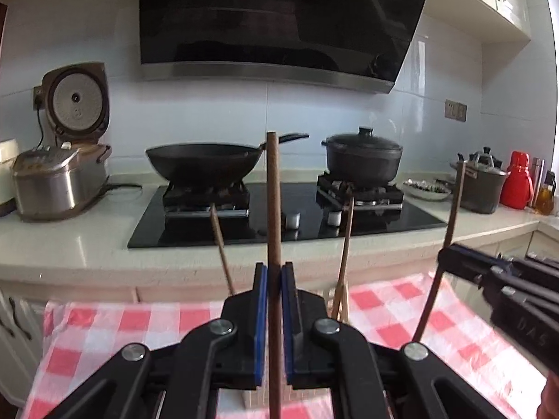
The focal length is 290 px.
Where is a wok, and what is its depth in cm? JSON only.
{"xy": [192, 164], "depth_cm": 61.0}
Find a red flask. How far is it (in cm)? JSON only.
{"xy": [517, 191], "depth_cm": 86.1}
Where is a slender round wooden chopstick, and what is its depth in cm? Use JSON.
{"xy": [223, 257], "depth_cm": 29.7}
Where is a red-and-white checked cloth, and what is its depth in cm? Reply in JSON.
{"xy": [82, 334], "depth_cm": 37.6}
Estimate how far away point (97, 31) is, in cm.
75.1
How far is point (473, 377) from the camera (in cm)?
31.0
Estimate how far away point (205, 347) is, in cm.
7.1
